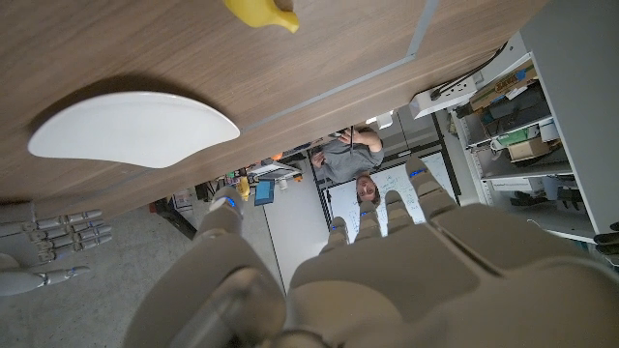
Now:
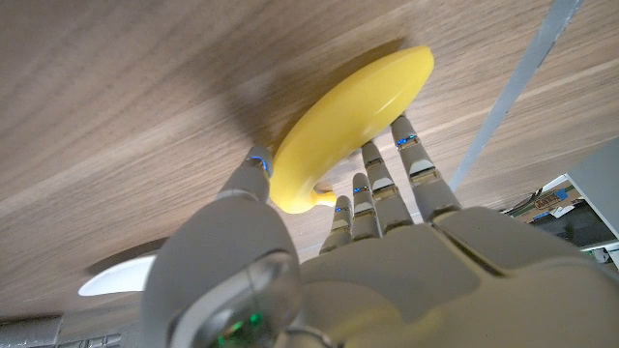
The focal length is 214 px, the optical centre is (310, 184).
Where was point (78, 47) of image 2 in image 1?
out of view
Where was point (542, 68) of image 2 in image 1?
out of view
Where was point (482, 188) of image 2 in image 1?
[453, 30]
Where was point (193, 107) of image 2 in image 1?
out of view
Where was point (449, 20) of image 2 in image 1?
out of view
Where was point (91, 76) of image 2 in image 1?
out of view
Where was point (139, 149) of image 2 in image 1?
out of view
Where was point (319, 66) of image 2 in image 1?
out of view
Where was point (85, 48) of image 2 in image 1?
out of view
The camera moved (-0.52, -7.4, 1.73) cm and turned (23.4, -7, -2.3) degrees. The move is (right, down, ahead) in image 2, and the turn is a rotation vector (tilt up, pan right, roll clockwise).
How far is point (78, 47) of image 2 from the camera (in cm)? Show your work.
Match in image 1: out of view, so can't triangulate
Depth ~ 8.6 cm
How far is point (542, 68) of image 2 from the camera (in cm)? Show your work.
Match in image 1: out of view, so can't triangulate
Depth ~ 15.2 cm
